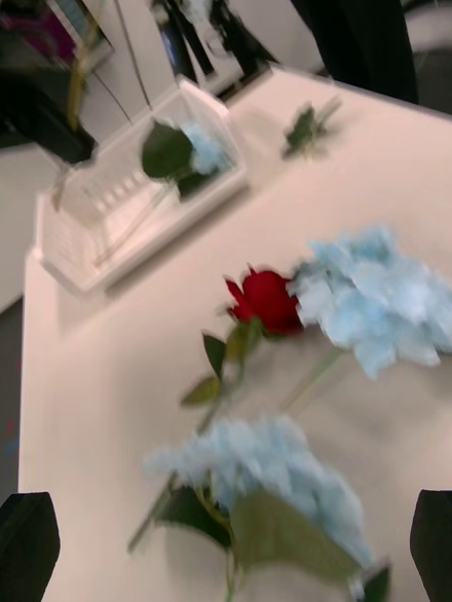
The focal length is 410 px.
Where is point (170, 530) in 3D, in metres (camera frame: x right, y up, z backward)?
(-0.052, -0.216, -0.374)

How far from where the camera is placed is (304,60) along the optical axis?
2.42 meters

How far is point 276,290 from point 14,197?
2348mm

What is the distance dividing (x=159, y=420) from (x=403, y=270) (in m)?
0.31

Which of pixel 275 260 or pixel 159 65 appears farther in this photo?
pixel 159 65

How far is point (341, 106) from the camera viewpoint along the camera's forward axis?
651 mm

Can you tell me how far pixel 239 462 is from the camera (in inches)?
11.04

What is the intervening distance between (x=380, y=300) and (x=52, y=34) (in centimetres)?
206.9

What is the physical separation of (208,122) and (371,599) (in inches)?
26.67

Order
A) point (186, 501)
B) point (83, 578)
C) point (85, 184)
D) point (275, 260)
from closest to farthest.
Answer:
point (186, 501), point (83, 578), point (275, 260), point (85, 184)

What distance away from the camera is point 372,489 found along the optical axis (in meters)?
0.31

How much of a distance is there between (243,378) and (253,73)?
76.5 centimetres

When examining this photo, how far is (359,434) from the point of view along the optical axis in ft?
1.11

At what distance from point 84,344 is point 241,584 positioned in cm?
42.0

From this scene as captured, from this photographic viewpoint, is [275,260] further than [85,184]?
No

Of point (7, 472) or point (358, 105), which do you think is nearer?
point (358, 105)

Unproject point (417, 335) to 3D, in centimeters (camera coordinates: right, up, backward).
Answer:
(13.9, -2.5, -29.1)

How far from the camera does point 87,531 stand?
16.59 inches

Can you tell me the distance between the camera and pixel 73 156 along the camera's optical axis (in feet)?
1.09

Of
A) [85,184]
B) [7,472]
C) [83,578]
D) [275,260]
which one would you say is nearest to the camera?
[83,578]

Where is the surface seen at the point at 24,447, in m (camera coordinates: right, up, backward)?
(-0.283, -0.206, -0.560)

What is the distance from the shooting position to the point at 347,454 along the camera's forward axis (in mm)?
333

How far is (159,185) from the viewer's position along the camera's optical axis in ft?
2.63
